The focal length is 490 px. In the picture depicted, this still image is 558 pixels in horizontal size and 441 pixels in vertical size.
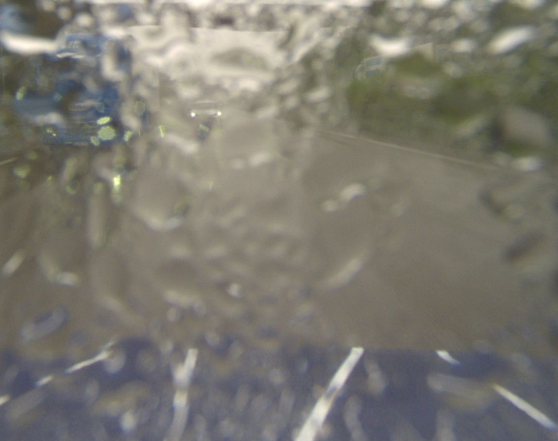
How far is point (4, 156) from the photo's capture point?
1479 centimetres

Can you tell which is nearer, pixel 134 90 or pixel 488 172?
pixel 488 172

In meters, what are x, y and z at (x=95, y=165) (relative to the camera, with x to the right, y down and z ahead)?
(-4.90, -1.38, 12.34)

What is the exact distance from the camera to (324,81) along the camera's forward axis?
120 ft

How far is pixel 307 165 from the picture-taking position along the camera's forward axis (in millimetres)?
12628

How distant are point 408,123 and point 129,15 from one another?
3276 cm

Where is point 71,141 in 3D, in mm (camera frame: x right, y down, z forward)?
(-6334, -2302, 13844)

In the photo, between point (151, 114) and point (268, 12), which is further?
point (268, 12)

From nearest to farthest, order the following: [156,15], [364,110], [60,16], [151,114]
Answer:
[364,110]
[151,114]
[60,16]
[156,15]

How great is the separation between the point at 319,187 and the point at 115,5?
37294 mm

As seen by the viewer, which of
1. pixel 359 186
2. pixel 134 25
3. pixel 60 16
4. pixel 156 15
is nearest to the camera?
pixel 359 186

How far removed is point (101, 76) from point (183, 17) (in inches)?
1248

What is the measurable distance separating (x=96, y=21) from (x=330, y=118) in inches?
1007

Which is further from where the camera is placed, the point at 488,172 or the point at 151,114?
the point at 151,114

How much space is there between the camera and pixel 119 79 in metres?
13.7

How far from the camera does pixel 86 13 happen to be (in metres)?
37.7

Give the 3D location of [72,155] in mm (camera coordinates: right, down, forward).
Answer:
(-6302, -1870, 13917)

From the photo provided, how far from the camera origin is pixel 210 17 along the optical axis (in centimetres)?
4517

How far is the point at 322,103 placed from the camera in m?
28.8

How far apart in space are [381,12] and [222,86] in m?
54.1

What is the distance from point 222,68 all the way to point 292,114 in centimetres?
3219

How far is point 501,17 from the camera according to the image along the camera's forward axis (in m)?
59.2

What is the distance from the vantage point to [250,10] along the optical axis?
44.6 meters
